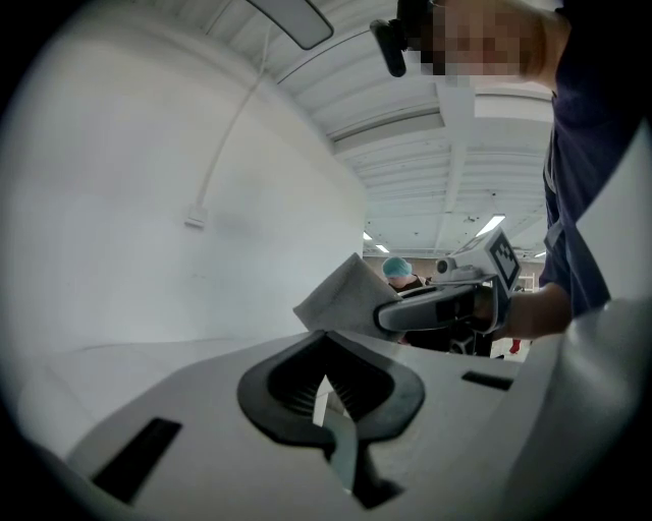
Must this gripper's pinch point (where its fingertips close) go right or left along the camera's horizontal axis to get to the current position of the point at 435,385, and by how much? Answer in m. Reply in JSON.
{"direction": "right", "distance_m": 0.035}

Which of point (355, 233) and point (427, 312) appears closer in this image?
point (427, 312)

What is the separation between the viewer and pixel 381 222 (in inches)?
137.33

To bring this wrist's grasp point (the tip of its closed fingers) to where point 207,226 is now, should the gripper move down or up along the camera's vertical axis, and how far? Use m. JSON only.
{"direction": "up", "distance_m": 0.201}

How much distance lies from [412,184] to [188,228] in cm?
256.2

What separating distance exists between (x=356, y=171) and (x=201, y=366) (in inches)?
91.38

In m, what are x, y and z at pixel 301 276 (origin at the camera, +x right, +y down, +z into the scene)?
(-0.197, 0.140, 1.148)

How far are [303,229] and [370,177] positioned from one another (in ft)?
4.978

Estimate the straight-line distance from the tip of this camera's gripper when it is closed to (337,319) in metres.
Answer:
0.048

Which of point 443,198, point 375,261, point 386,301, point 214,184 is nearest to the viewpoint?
point 386,301

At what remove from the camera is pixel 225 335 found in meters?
0.673

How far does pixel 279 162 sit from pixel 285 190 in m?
0.207

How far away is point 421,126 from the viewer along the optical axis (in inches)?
38.37

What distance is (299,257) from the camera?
1.128 m

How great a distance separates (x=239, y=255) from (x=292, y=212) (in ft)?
1.625

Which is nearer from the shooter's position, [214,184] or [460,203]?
[214,184]

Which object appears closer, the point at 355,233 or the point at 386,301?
the point at 386,301

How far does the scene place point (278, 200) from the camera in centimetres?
95.7

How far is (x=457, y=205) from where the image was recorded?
2.188 meters

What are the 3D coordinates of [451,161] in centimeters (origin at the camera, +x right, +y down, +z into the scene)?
(143.0, -111.1, 131.3)

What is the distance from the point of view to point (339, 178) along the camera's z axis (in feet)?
5.294

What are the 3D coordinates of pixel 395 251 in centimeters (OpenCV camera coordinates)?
(246.6, -21.1, 528.3)

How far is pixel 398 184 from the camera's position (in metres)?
2.075

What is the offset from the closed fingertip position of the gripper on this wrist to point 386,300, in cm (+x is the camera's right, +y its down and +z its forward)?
(5.5, -0.7, 4.6)

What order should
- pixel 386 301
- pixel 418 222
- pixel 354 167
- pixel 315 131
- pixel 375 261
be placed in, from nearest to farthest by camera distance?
pixel 386 301, pixel 315 131, pixel 354 167, pixel 418 222, pixel 375 261

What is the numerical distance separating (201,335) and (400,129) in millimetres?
2056

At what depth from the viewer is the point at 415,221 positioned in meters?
3.081
